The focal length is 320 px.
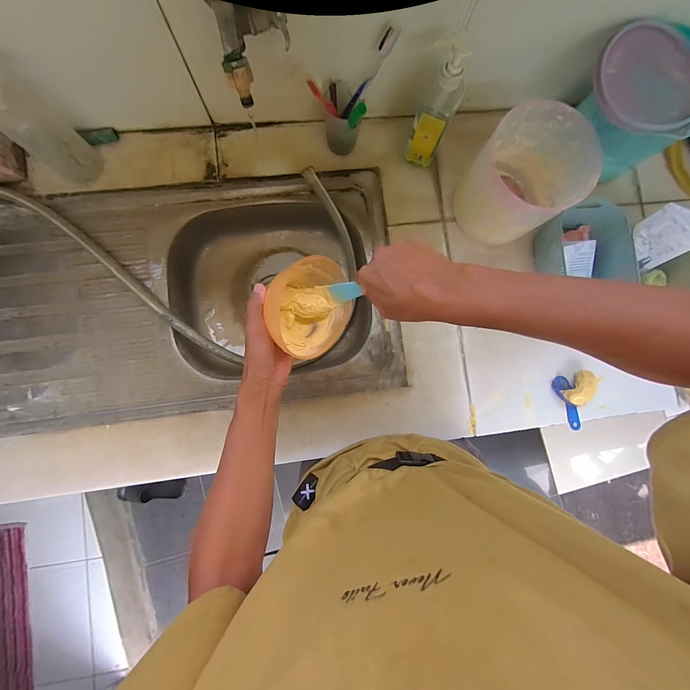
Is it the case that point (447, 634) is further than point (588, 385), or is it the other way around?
point (588, 385)

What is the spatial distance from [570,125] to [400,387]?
1.535ft

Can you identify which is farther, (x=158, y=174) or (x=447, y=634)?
(x=158, y=174)

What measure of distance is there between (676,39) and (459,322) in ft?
1.907

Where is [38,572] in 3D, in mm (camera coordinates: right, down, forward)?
(-1078, 801, 1111)

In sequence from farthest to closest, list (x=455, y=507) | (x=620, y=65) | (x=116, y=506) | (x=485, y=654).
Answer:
(x=116, y=506) > (x=620, y=65) > (x=455, y=507) > (x=485, y=654)

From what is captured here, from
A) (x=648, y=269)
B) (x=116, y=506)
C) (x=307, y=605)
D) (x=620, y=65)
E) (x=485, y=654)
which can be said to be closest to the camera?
(x=485, y=654)

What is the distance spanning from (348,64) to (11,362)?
2.343 feet

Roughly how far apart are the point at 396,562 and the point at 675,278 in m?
0.682

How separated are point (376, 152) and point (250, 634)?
681 mm

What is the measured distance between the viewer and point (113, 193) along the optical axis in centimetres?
54.4

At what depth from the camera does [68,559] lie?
1119mm

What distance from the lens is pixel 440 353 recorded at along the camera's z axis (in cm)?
56.9

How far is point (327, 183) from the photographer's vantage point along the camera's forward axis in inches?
22.60

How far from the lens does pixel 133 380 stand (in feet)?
1.745

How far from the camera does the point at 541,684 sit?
145 millimetres

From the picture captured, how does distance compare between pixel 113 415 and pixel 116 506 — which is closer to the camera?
pixel 113 415

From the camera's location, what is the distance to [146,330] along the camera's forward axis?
0.539m

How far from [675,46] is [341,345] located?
679 mm

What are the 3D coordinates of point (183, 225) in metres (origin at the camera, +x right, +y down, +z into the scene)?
(-0.285, -0.211, 0.559)

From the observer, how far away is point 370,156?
0.584 meters

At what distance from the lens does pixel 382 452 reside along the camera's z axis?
44.5 cm

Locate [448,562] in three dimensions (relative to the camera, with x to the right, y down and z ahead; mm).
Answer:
(73, 154, 224)
